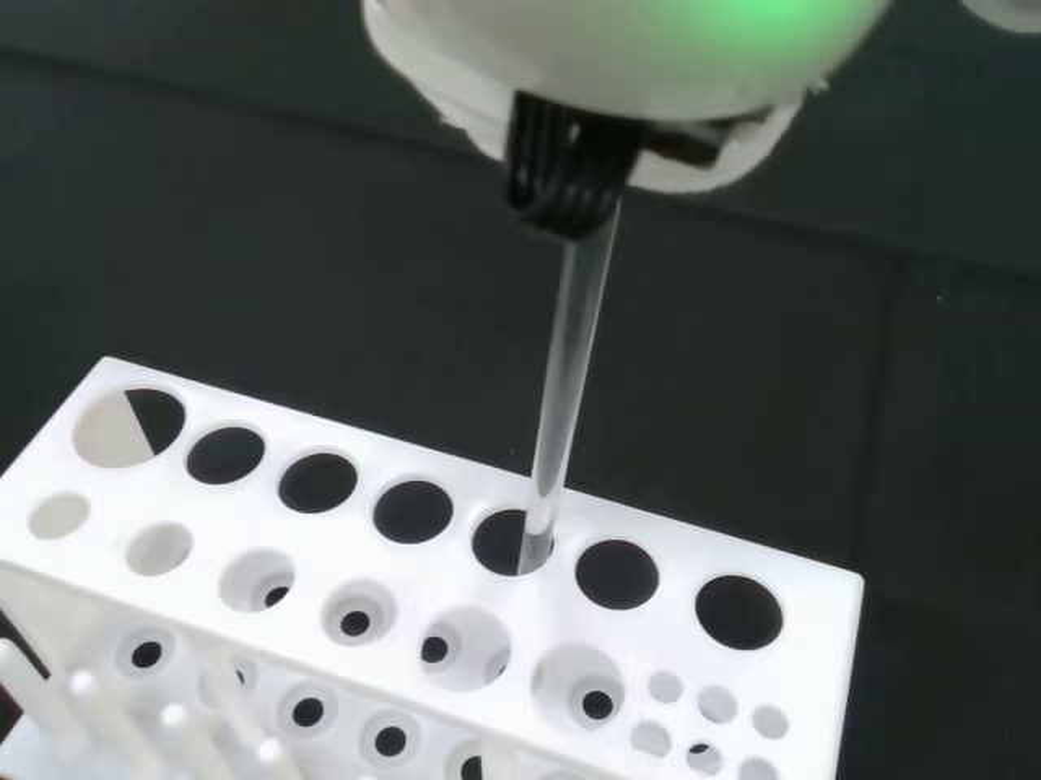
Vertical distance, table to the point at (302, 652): 9 cm.
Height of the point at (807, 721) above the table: 9 cm.
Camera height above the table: 32 cm.
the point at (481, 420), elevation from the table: 0 cm.
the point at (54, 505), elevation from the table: 9 cm.
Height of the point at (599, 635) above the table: 9 cm.
